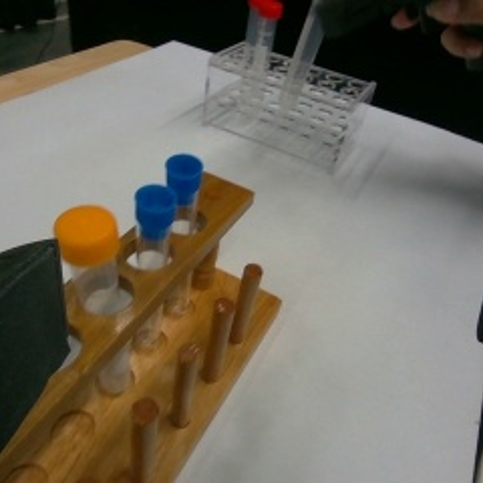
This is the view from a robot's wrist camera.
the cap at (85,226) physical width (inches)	0.8
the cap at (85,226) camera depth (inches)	5.7
